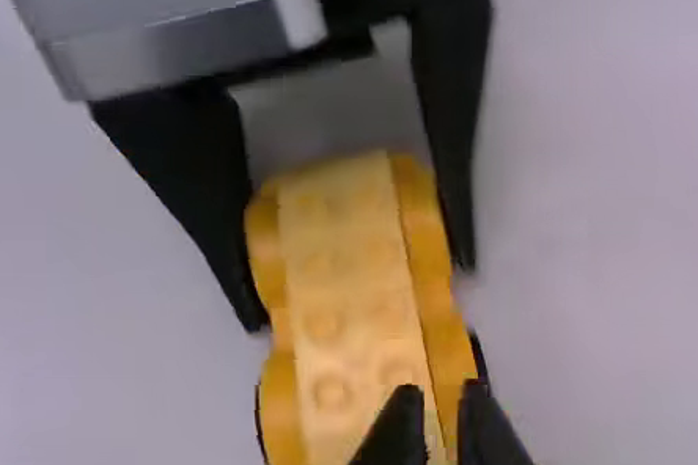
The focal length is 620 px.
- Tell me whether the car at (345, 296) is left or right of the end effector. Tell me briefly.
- Left.
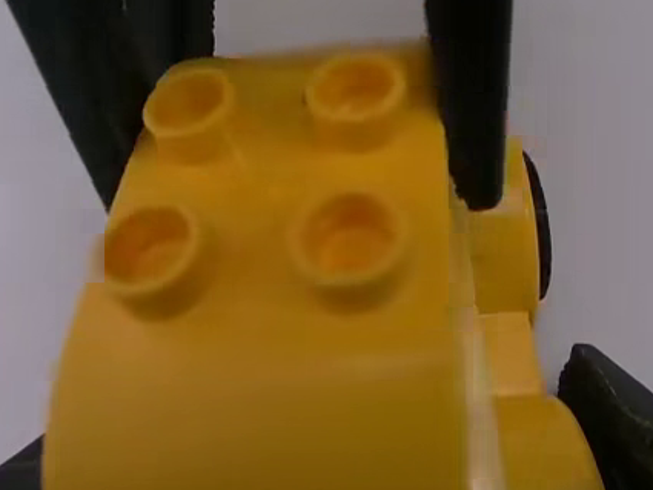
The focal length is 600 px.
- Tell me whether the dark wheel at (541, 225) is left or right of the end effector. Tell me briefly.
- Right.
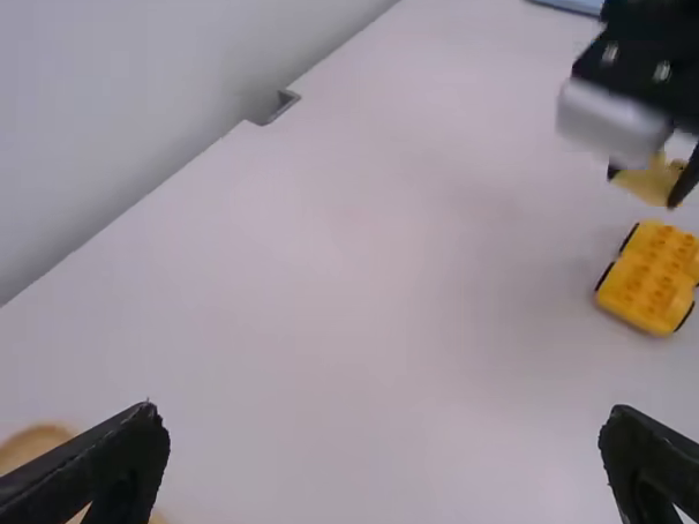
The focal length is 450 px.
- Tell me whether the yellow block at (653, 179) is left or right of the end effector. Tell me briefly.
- Right.
